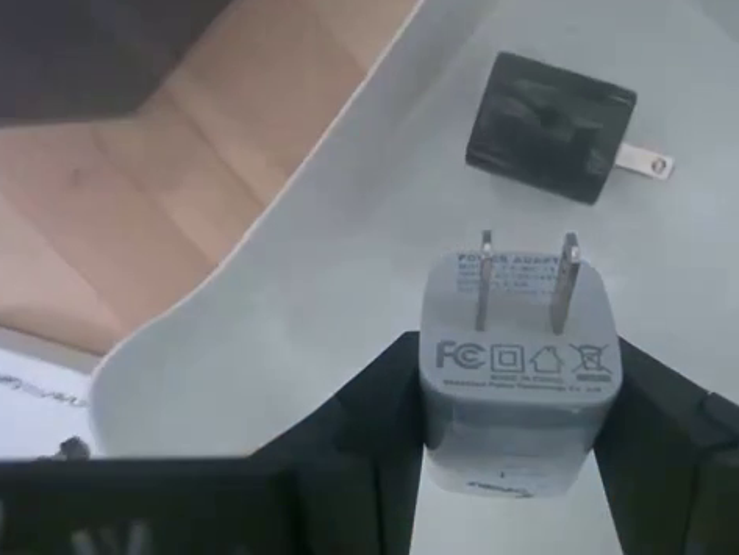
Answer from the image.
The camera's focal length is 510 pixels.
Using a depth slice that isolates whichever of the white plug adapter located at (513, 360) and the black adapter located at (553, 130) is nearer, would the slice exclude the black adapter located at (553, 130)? yes
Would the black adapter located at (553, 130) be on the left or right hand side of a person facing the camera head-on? left
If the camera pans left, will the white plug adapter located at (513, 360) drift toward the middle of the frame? no
